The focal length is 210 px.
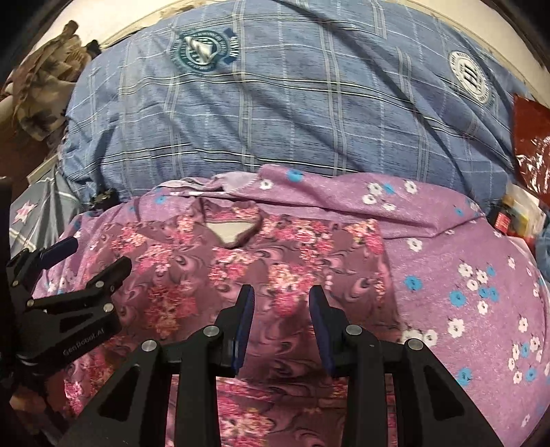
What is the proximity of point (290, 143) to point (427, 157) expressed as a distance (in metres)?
0.237

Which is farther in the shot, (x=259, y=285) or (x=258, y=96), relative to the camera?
(x=258, y=96)

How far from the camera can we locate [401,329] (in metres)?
0.162

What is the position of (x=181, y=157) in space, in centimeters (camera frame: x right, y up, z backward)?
(-17.4, 13.8, -33.1)

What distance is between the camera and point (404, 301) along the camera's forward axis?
18.4cm

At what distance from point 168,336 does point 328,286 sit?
0.151 metres

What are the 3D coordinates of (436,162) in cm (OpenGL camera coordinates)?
(27.3, 12.6, -27.6)

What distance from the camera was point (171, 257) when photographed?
0.220 meters

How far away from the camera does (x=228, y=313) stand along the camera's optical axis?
87mm

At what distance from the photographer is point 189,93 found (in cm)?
28.2

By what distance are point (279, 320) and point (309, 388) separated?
0.064m

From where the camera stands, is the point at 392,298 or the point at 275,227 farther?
the point at 275,227

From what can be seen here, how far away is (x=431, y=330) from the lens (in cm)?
15.3

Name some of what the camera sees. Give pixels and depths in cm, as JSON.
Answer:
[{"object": "lilac bedcover", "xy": [457, 274], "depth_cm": 19.3}]

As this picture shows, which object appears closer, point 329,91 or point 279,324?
point 279,324

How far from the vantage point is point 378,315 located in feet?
0.527

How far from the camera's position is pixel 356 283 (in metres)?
0.179

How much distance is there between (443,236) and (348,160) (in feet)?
0.623
